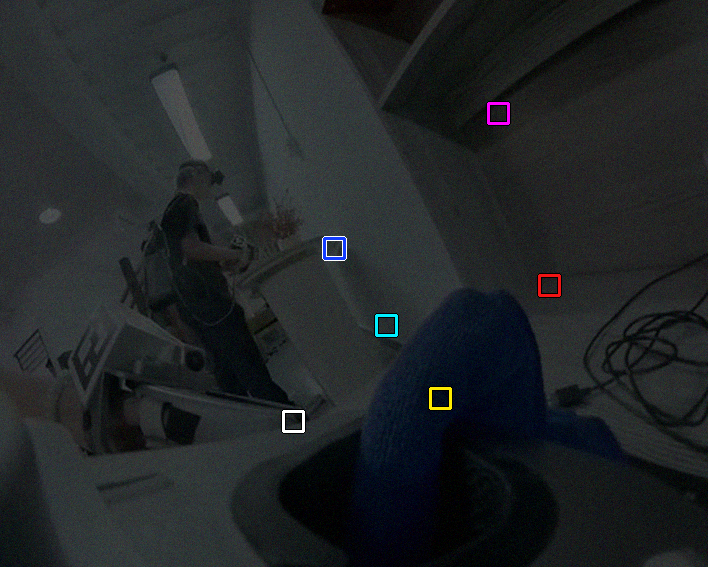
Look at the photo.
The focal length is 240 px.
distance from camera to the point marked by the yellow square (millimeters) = 73
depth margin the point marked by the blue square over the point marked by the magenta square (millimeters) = 1253
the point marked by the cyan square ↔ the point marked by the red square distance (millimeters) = 1095
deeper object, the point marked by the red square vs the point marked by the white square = point marked by the red square
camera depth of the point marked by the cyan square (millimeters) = 1359
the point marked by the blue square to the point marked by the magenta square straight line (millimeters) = 1293
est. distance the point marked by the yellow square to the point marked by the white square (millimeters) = 88
